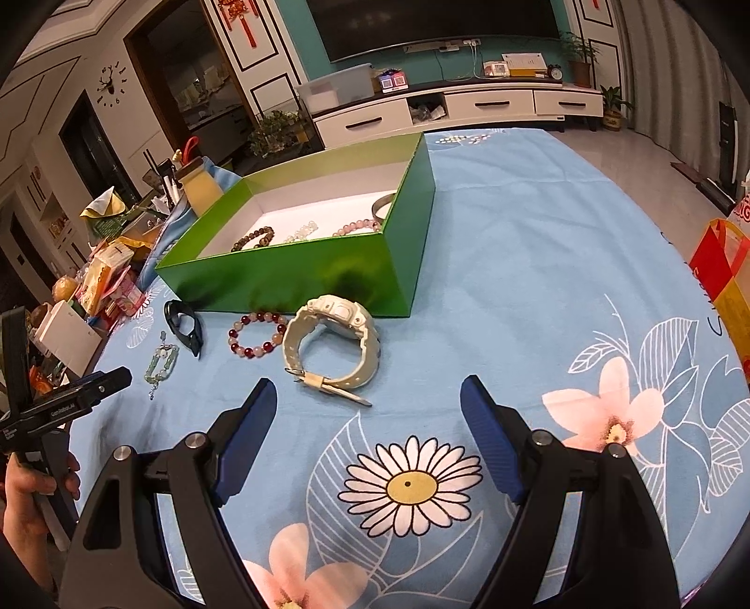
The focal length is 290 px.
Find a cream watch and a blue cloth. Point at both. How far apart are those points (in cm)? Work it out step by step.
Cream watch: at (350, 318), depth ~ 17.6 cm
Blue cloth: at (551, 290), depth ~ 18.2 cm
Offset across the image ~ 14.6 cm
Depth offset = 18.2 - 17.6 = 0.6 cm
Straight-line distance = sqrt(offset across the image**2 + depth offset**2) = sqrt(14.6**2 + 0.6**2) = 14.6 cm
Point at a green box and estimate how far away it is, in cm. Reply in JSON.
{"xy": [373, 269], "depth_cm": 17.7}
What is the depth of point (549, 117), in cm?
134.4
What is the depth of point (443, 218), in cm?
27.7
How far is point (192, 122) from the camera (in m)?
2.695
